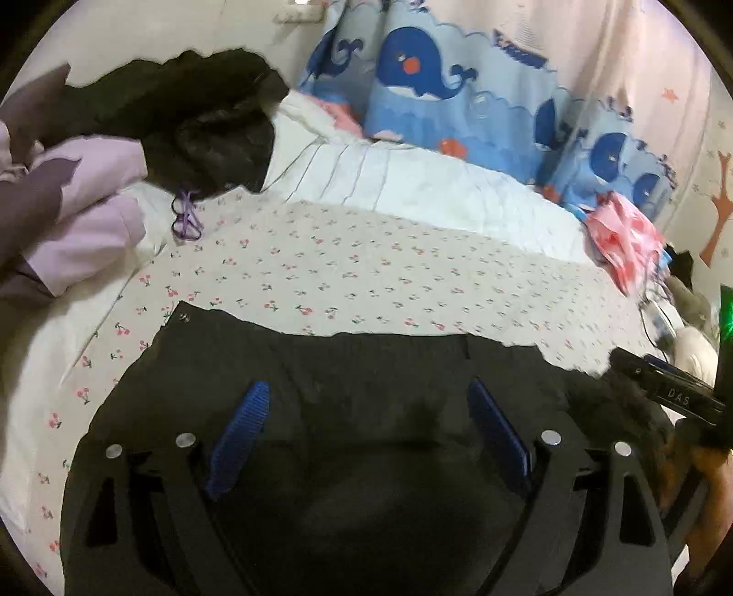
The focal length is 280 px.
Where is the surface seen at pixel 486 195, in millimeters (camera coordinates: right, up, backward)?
(286, 271, -602)

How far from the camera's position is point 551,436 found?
2.70 inches

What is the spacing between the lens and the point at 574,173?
65.8 centimetres

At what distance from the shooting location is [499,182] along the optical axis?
2.186ft

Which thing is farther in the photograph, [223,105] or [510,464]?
[223,105]

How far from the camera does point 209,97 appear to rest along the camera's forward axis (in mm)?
307

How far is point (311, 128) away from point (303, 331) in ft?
1.765

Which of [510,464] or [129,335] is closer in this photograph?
[510,464]

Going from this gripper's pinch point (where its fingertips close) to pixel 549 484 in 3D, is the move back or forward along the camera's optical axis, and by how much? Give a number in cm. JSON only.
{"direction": "back", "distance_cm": 8.0}

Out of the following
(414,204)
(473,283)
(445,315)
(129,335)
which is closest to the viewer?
(129,335)

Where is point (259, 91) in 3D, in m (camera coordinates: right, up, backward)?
(-0.195, 0.391, -0.374)

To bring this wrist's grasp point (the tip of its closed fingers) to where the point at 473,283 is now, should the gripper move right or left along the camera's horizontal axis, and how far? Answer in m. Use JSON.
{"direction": "right", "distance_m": 0.157}

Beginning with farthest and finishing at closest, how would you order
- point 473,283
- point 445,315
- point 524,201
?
1. point 524,201
2. point 473,283
3. point 445,315

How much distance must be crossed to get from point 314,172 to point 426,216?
0.789 ft

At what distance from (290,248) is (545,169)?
95.3 centimetres

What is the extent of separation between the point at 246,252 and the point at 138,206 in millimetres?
162

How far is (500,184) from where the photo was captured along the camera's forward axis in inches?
25.90

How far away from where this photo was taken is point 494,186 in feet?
2.099

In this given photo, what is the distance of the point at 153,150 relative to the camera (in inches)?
11.84

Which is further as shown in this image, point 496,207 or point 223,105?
point 496,207

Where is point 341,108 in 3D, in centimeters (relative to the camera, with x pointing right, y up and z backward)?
(-7.8, 57.9, -67.7)

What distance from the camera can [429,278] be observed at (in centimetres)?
38.5

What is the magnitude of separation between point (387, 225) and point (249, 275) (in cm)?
24.5

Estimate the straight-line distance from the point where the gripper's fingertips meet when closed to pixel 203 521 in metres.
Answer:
0.098

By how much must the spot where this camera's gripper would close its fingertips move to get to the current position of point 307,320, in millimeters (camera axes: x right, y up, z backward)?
(-61, 21, -155)

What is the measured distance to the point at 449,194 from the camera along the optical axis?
0.572 metres

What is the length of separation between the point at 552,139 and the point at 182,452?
1.212 m
